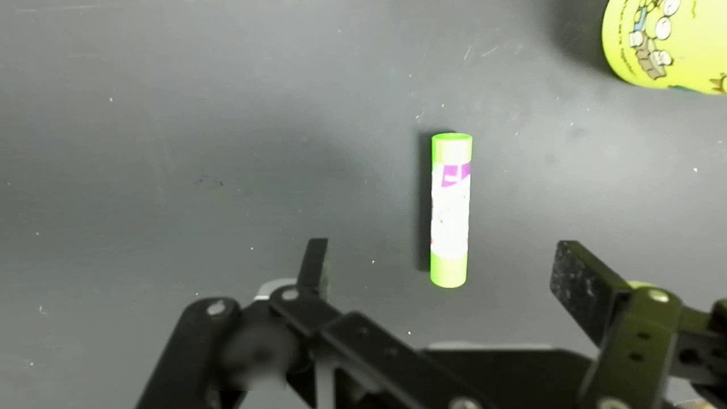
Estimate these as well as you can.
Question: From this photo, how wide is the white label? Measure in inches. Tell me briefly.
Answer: Probably around 1.0 inches.

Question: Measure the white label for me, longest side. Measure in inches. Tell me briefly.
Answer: I make the white label about 2.6 inches.

